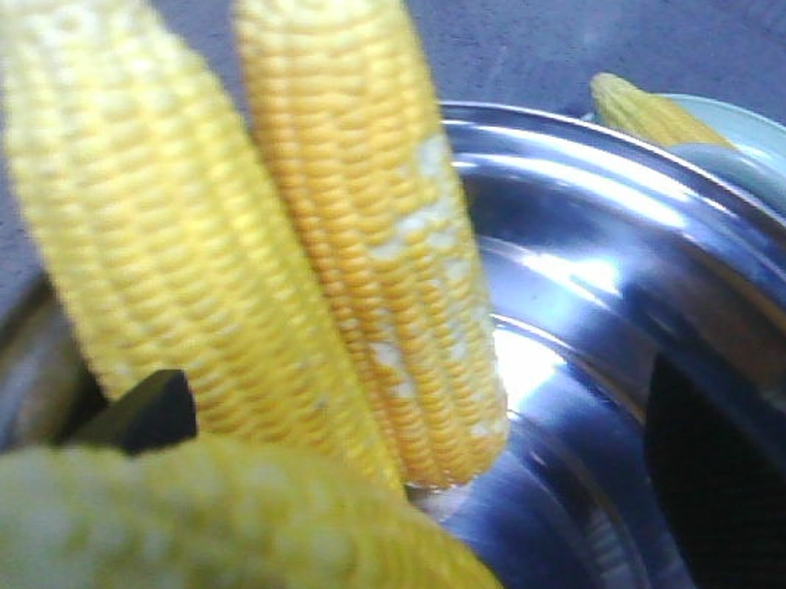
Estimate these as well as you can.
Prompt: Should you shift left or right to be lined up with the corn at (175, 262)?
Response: left

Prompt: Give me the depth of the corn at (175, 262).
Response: 5.2 in

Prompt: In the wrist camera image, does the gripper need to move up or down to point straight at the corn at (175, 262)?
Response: up

